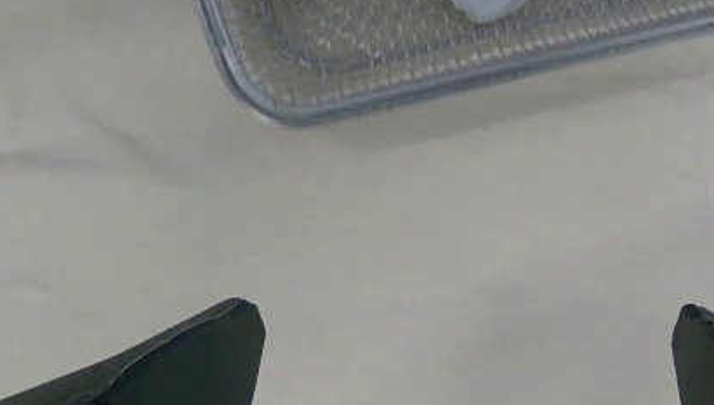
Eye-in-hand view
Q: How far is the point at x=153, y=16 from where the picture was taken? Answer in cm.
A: 30.9 centimetres from the camera.
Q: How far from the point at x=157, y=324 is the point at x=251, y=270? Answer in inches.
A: Best guess: 1.7 inches.
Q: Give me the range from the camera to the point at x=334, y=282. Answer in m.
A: Estimated at 0.330 metres.
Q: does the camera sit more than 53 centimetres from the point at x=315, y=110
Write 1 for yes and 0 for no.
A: 0
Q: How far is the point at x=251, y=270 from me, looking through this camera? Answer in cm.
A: The depth is 32.6 centimetres.
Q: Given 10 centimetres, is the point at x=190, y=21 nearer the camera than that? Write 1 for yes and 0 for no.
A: 0
